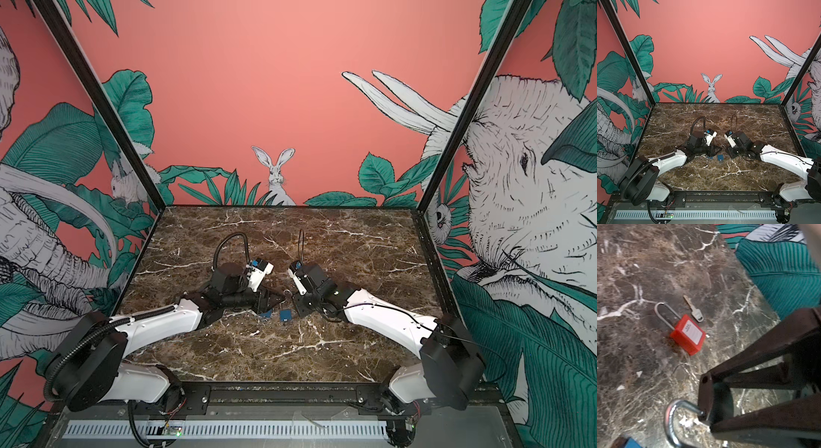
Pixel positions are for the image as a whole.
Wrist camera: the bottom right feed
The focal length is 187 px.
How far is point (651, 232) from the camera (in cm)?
34.2
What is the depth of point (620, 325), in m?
0.233
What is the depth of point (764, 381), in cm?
14.4
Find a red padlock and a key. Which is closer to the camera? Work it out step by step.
Red padlock: at (687, 335), depth ~ 26.8 cm
Key: at (693, 309), depth ~ 32.9 cm
Compare the depths: 26.8 < 32.9
Closer: red padlock
